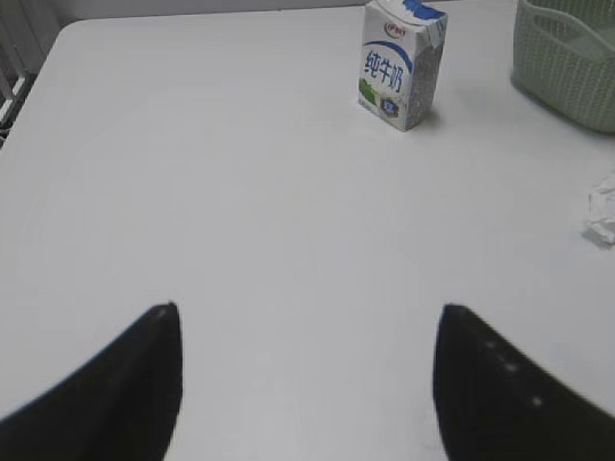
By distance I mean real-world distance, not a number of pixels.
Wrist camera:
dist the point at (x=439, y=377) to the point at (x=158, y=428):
6 cm.
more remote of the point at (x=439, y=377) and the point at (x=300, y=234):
The point at (x=300, y=234).
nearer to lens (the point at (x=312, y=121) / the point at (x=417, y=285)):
The point at (x=417, y=285).
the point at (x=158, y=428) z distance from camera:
11 cm.
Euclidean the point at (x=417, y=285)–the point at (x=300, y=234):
10 cm.
